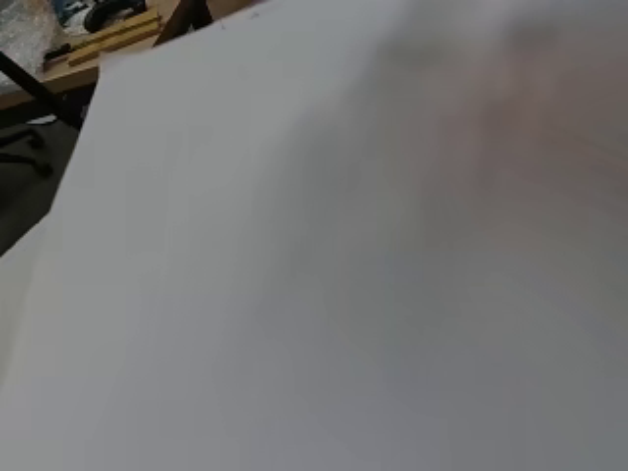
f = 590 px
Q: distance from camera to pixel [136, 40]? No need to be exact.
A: Around 37 inches.
